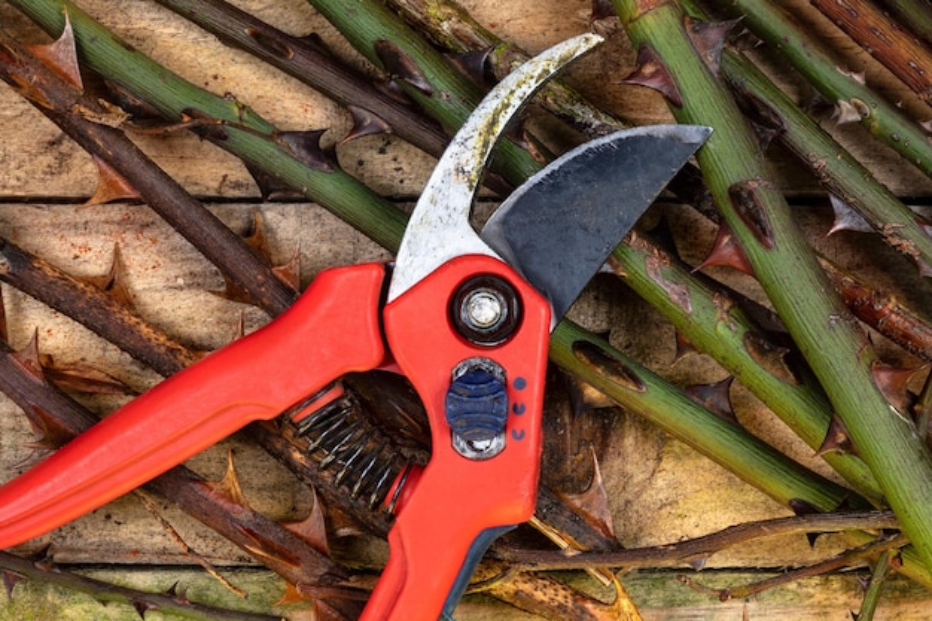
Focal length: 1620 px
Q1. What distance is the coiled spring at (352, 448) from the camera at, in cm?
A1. 40.2

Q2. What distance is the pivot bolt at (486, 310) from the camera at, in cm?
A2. 38.2

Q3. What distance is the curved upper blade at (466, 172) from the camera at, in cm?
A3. 38.4

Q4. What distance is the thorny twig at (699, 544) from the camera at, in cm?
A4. 41.0

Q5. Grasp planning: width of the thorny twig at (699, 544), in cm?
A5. 0.5

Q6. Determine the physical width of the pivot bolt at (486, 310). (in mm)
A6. 17

